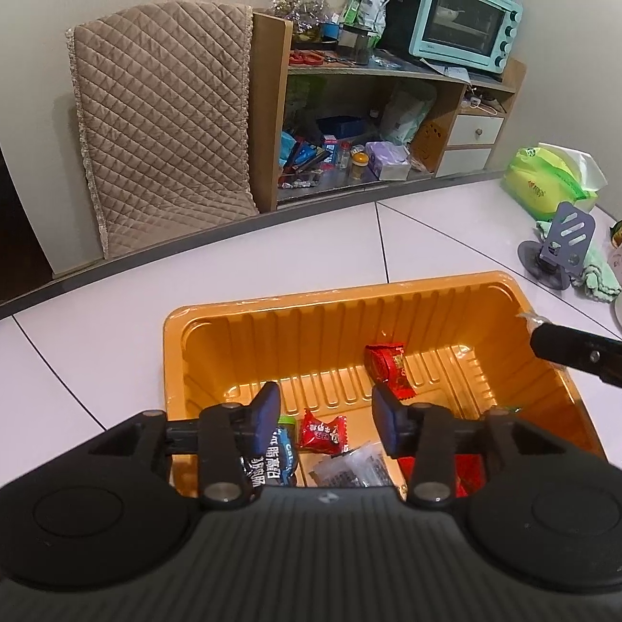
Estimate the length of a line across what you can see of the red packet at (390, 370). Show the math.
Actual size ≈ 2.8 cm
Opposite edges: (370, 376), (404, 367)
Size in pixels = sqrt((404 - 370)^2 + (376 - 367)^2) = 35 px
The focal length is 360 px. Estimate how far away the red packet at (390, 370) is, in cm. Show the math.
Depth = focal length * actual size / size in pixels = 360 * 2.8 / 35 = 28.8 cm
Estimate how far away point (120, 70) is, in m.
0.56
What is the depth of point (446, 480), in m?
0.06
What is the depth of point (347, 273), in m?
0.35
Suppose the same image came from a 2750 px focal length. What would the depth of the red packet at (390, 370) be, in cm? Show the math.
Depth = focal length * actual size / size in pixels = 2750 * 2.8 / 35 = 220.0 cm
